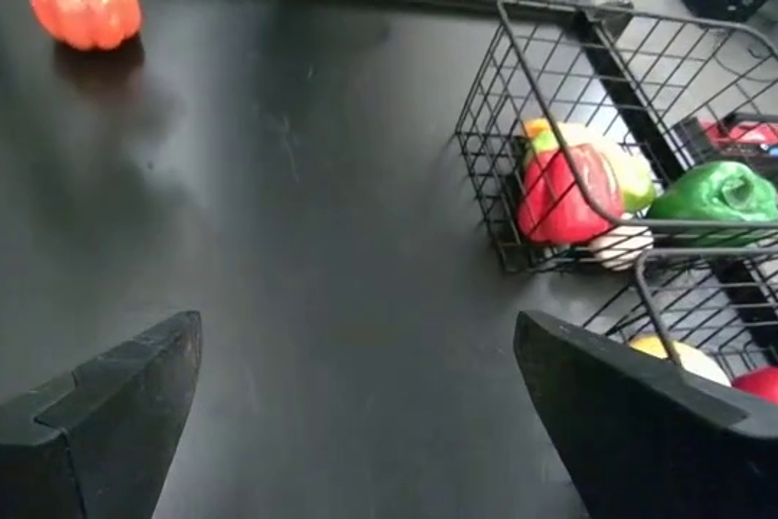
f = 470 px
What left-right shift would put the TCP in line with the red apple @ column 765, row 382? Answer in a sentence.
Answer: Laterally, the red apple @ column 765, row 382 lies away from the gripper tips by 29.8cm to the right.
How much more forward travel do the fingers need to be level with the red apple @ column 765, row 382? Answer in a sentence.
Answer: Along where the gripper points, the separation between its tips and the red apple @ column 765, row 382 is 18.1cm.
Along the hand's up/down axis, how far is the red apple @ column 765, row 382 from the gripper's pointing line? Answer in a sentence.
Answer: Viewed through the wrist-mounted camera, the red apple @ column 765, row 382 is displaced vertically from the gripper's boresight by 14.0cm down.
